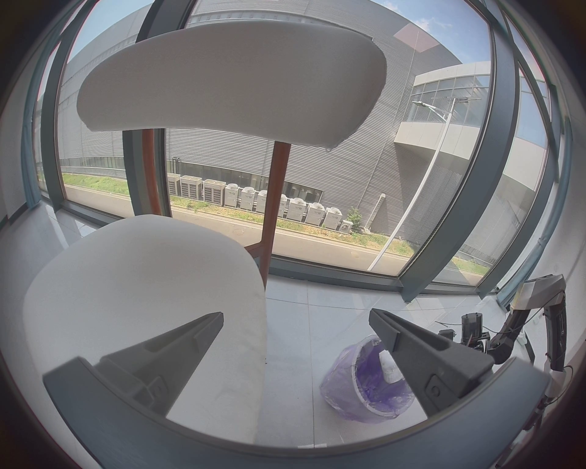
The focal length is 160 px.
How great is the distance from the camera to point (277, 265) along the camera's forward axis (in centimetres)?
73.0

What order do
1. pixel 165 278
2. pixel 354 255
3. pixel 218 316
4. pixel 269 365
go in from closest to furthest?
pixel 218 316
pixel 165 278
pixel 269 365
pixel 354 255

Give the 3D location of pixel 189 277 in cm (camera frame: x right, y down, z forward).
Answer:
(-13.4, 5.4, 17.5)

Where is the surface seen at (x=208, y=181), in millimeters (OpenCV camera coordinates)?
(-345, -217, 574)

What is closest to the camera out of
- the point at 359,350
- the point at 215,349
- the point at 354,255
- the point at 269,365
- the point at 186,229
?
the point at 215,349

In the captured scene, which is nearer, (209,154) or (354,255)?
(209,154)

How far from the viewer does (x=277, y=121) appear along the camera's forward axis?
146 millimetres

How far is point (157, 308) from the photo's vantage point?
0.424 feet

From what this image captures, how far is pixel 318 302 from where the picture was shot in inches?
26.73

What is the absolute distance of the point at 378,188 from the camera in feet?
1.902

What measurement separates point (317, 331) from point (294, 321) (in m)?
0.097

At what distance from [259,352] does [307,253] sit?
636mm

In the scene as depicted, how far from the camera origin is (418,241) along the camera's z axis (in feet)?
2.362

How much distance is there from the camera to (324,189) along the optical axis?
594 mm

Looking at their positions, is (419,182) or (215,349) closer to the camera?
(215,349)

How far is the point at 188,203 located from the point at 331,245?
69.2 centimetres

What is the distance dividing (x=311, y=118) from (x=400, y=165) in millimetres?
585

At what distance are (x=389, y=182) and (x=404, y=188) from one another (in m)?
0.088

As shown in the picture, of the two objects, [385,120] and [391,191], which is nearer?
[385,120]

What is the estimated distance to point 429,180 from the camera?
0.544 meters

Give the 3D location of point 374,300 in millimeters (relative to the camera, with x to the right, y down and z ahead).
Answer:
(427, 350, 749)

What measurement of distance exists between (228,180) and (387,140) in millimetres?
624

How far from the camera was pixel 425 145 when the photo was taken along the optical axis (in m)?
0.461
